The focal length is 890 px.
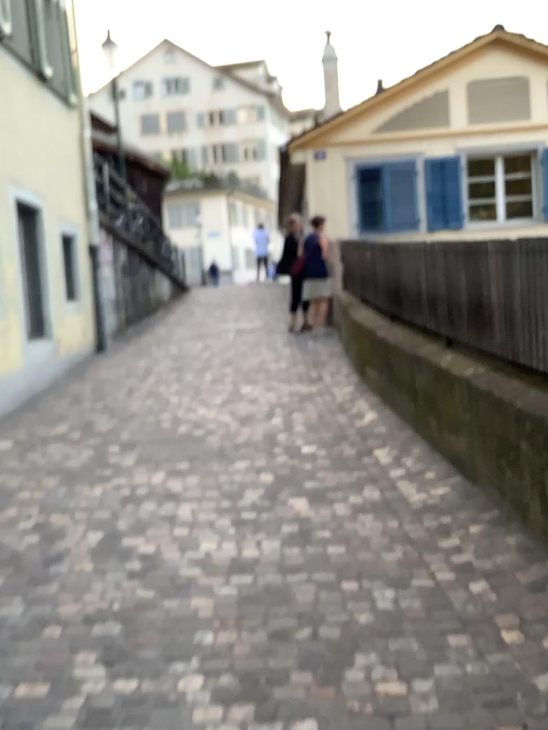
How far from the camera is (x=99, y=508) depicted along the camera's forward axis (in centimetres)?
452

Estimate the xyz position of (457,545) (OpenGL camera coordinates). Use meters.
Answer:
(0.79, -0.77, -3.86)

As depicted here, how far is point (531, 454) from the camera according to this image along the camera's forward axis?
12.5 ft

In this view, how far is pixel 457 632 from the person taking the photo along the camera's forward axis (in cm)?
309

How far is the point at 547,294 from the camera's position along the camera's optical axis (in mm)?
3732

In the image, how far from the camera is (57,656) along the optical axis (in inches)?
118

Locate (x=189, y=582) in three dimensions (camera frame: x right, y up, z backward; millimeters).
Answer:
(-334, -860, -3563)

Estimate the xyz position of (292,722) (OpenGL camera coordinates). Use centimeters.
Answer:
(5, -101, -257)

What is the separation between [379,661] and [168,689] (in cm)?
68

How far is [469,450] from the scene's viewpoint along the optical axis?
15.7 feet

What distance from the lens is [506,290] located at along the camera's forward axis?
13.9 feet

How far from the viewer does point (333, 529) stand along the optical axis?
4.14 m

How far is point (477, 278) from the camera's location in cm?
472
